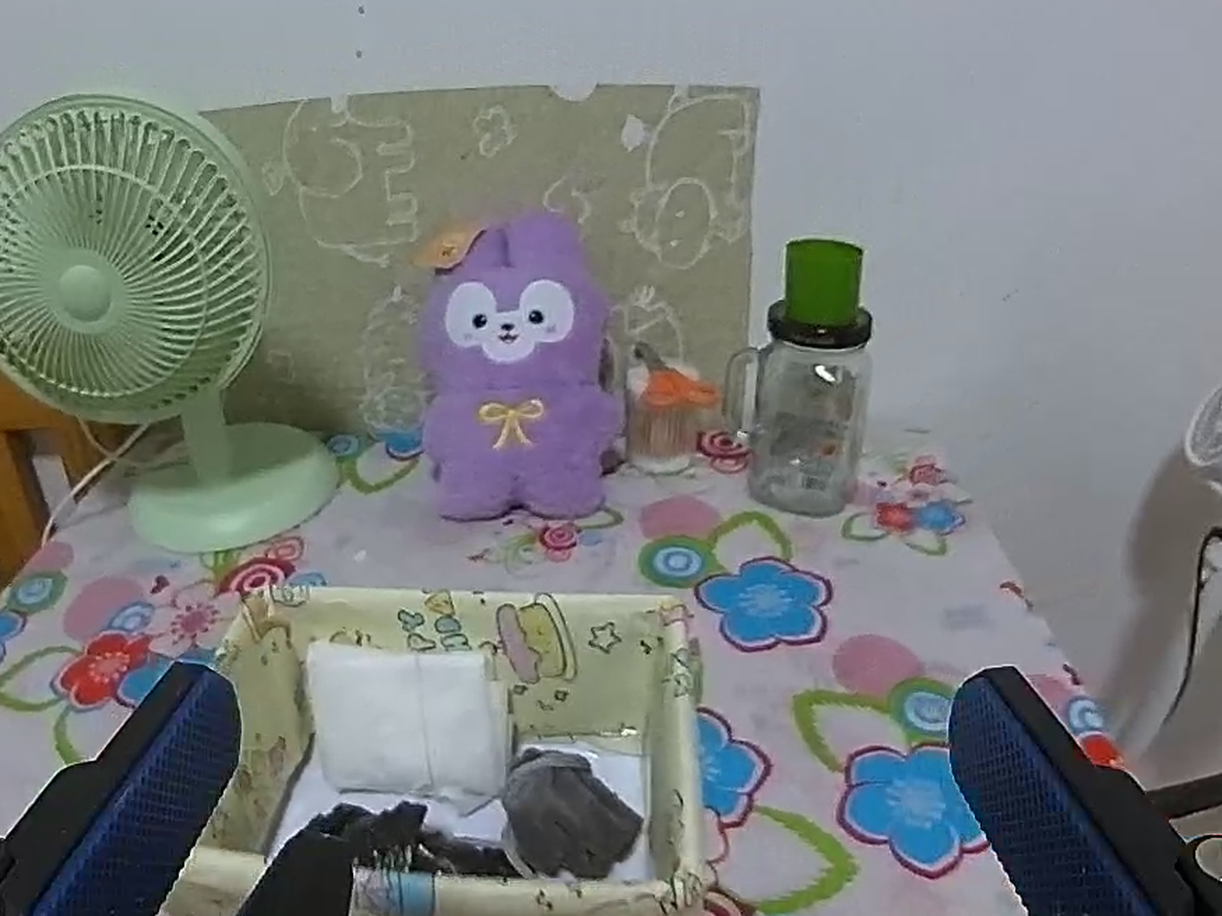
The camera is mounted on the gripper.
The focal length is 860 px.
Q: Treated as a south-up map, would the green desk fan lie to the north of the purple plush toy?
A: no
Q: To set a block down between the purple plush toy and the green desk fan in the image, which side of the purple plush toy should it go on, right or left?
A: left
Q: Slicing the image top to bottom at a point between the green lid and the purple plush toy, would the green lid be in the right or left half?
A: right
Q: To push the green lid out of the shot without it ever being centred, should the camera turn right or left?
A: left
